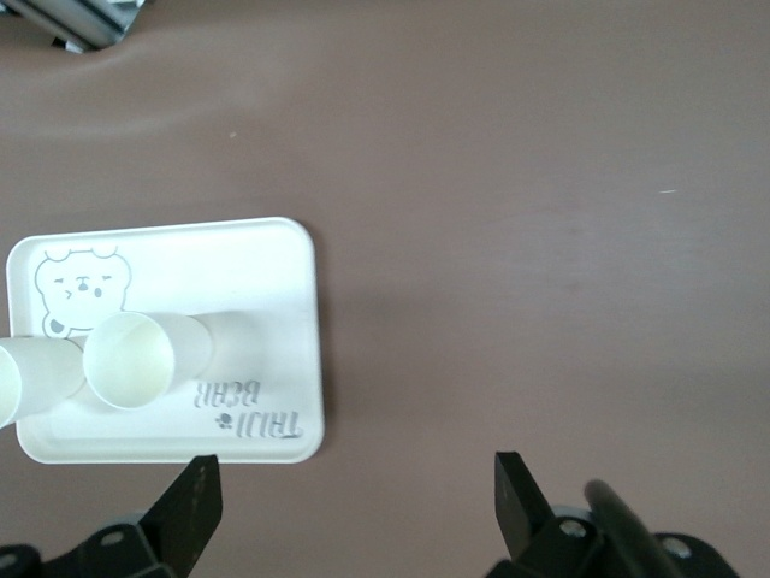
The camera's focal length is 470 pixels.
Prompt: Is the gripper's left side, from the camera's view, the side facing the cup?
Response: yes

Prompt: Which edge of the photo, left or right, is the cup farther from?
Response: right

